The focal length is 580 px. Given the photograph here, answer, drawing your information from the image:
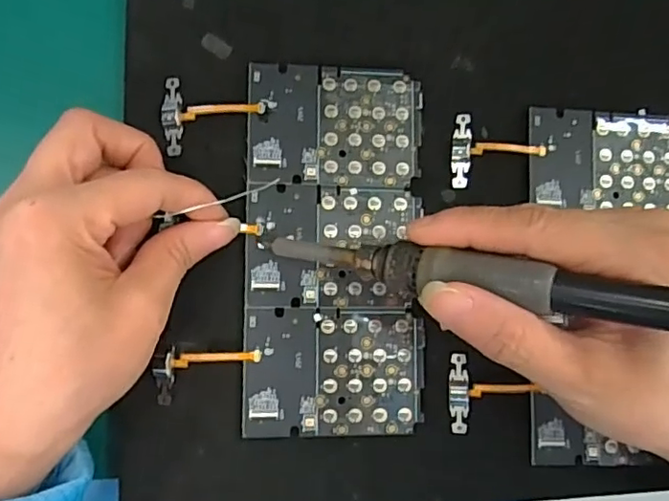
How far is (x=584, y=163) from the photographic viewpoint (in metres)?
0.281

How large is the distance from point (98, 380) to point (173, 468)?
7.2 cm

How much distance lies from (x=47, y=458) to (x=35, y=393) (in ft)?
0.093

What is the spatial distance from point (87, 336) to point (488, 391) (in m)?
0.173

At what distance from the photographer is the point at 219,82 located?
10.49 inches

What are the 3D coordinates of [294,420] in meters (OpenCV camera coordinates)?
(-0.018, 0.074, 0.254)

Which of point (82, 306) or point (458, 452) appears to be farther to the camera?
point (458, 452)

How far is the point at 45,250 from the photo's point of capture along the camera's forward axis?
190mm

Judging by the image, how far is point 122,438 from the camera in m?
0.254

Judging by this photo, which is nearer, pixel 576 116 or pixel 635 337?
pixel 635 337

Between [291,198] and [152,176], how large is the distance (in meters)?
0.068

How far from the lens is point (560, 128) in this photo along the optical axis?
0.281 m

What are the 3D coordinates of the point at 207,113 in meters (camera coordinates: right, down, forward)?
(-0.058, -0.062, 0.264)

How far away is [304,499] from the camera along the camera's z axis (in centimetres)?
25.9

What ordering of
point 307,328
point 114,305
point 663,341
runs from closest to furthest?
point 663,341, point 114,305, point 307,328

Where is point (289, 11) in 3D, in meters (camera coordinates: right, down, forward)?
(-0.021, -0.112, 0.274)

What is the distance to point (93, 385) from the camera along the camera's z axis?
0.662ft

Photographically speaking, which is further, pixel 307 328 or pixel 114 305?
pixel 307 328

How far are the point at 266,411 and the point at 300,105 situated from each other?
13.8 cm

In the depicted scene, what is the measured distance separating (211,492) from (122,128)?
0.158 metres

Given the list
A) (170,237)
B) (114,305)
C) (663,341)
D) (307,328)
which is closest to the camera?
(663,341)

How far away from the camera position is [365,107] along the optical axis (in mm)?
271

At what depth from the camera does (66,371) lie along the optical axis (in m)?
0.194
